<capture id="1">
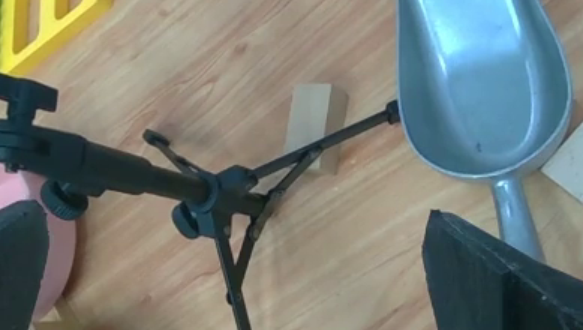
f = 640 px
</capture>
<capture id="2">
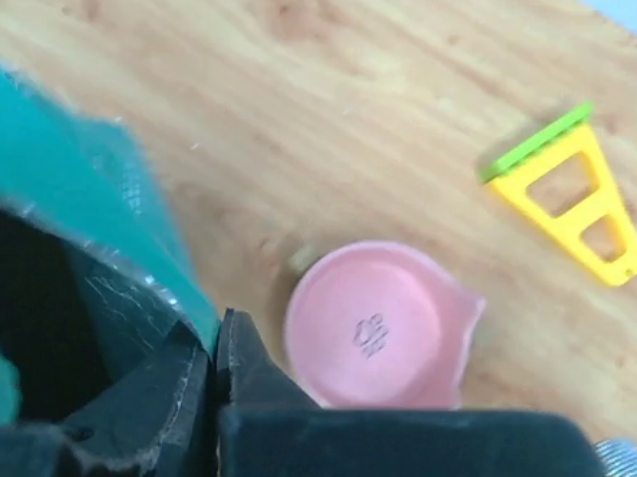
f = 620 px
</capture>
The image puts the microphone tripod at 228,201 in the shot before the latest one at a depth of 35.0 centimetres.
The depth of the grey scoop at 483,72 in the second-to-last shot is 34.5 centimetres.
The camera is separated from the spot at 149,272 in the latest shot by 11.2 centimetres.
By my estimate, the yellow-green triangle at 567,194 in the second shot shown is 52.6 centimetres from the camera.
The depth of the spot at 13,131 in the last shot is 11.1 centimetres.
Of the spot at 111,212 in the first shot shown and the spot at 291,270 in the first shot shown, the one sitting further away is the spot at 111,212 in the first shot shown.
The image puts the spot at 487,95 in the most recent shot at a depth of 53.2 centimetres.
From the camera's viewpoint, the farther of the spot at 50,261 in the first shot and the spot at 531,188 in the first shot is the spot at 50,261 in the first shot.
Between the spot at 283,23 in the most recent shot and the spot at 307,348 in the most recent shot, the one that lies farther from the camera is the spot at 283,23 in the most recent shot.
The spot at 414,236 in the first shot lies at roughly 35.5 centimetres from the camera.
